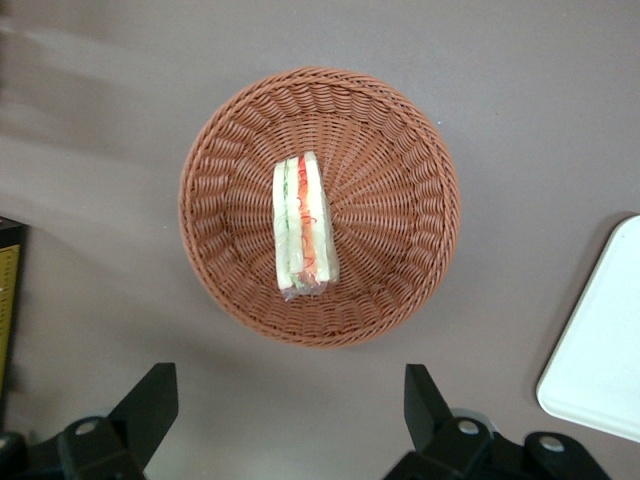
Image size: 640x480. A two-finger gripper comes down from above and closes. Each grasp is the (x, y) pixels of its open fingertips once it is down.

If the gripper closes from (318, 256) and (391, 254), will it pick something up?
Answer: No

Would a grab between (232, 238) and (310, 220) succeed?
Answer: No

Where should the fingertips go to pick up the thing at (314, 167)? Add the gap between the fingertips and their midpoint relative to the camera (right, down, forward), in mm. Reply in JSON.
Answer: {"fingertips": [[264, 227], [337, 213]], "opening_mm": 72, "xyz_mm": [-21, -24, 373]}

